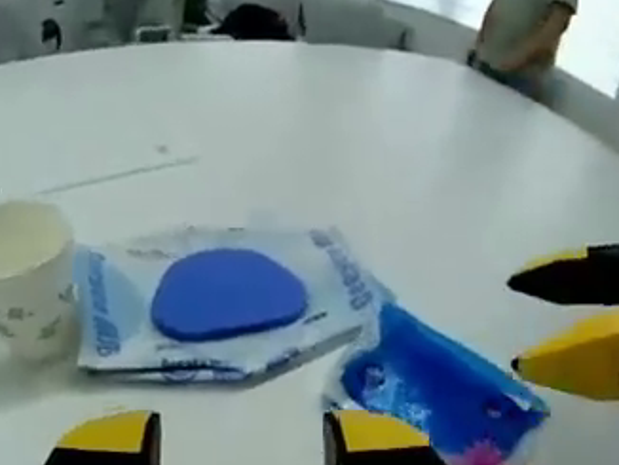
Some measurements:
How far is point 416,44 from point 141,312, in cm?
about 282.6 cm
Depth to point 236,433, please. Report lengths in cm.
about 20.6 cm
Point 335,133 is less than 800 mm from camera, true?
yes
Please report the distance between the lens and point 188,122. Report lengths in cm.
about 51.0 cm
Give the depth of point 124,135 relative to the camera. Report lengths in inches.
about 17.7 in
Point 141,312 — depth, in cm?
about 24.1 cm
